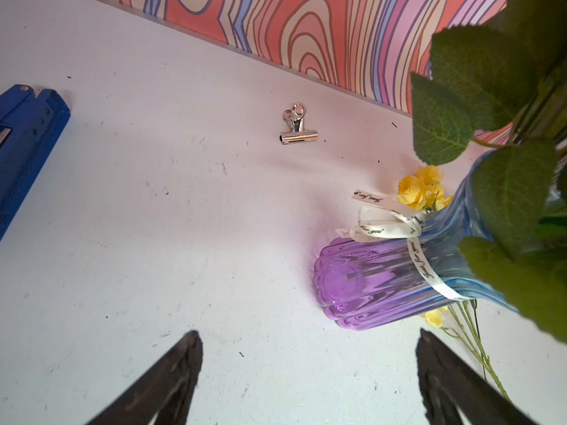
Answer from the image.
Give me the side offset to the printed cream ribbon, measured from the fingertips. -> 5.9 cm right or so.
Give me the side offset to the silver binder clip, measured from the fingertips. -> 1.0 cm left or so.
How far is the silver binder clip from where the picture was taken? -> That's 38.0 cm.
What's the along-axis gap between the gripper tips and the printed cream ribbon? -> Something like 8.9 cm.
